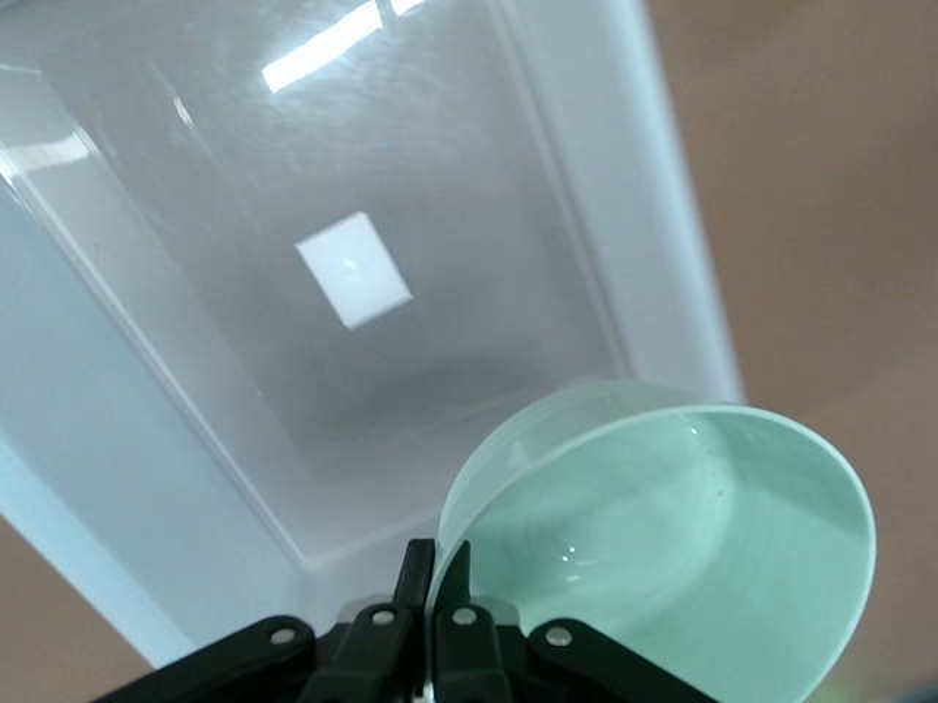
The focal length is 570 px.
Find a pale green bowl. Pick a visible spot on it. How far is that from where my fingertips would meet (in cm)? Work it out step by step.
Where the fingertips would meet: at (437, 572), depth ~ 16.4 cm
Pale green bowl: at (705, 533), depth ~ 18.6 cm
Ahead = object depth - fingertip depth = 18.6 - 16.4 = 2.2 cm
Right of the fingertips ~ 8.7 cm
Down from the fingertips ~ -0.4 cm
Straight-line distance = sqrt(ahead**2 + right**2 + down**2) = sqrt(2.2**2 + 8.7**2 + (-0.4)**2) = 9.0 cm
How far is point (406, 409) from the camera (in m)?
0.296
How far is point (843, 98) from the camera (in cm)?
26.5
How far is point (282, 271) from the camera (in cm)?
26.2
